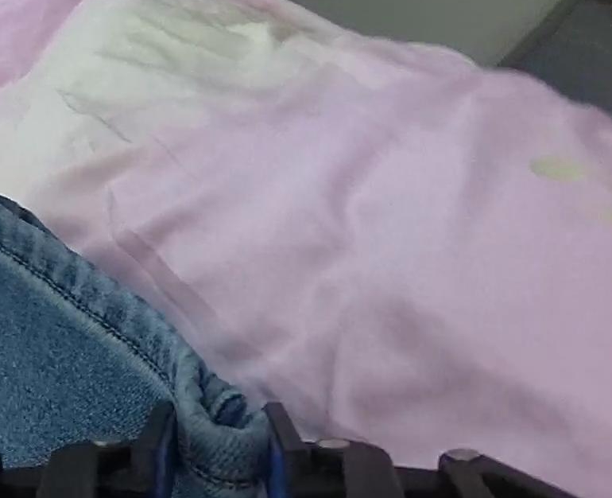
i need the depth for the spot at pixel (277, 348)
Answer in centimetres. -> Approximately 19 cm.
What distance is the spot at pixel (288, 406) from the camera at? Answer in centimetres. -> Approximately 18 cm.
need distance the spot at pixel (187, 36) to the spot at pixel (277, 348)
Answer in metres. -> Approximately 0.26 m.
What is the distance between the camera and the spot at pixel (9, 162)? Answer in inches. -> Approximately 13 in.
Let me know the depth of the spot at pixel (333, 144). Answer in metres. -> Approximately 0.24 m.
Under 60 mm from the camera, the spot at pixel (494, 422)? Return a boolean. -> False
